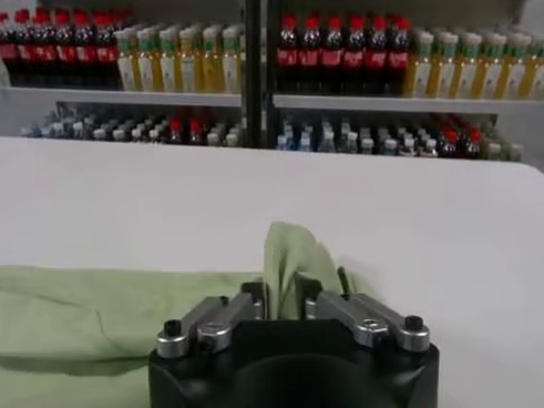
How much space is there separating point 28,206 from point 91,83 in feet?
3.411

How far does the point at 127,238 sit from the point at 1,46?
4.313 ft

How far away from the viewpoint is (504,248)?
358 millimetres

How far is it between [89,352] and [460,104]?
126.6 cm

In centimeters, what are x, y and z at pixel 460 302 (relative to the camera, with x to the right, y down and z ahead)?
(15.1, 7.9, 29.2)

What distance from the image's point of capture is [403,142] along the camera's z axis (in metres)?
1.291

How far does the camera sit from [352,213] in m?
0.414

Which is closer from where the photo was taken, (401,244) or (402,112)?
(401,244)

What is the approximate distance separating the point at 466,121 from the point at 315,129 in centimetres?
56.4

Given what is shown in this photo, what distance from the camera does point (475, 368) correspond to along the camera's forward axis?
239 millimetres

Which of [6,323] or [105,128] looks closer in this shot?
[6,323]

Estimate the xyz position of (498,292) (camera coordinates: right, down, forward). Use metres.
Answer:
(0.189, 0.074, 0.304)

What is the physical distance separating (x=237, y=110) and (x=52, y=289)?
4.116 ft

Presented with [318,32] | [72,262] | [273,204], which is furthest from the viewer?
[318,32]

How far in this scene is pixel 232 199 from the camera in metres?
0.438

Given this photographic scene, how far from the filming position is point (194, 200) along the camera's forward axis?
0.434 metres

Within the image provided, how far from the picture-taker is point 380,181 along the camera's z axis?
1.601 ft

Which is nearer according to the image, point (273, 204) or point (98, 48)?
point (273, 204)

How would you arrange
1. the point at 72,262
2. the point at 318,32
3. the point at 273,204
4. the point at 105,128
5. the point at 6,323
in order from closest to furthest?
the point at 6,323, the point at 72,262, the point at 273,204, the point at 318,32, the point at 105,128

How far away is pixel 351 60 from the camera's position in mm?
1175

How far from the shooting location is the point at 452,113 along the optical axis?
140.7 cm

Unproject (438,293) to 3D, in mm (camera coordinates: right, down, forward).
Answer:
(137, 74, 301)

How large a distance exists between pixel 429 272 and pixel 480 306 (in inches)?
1.93
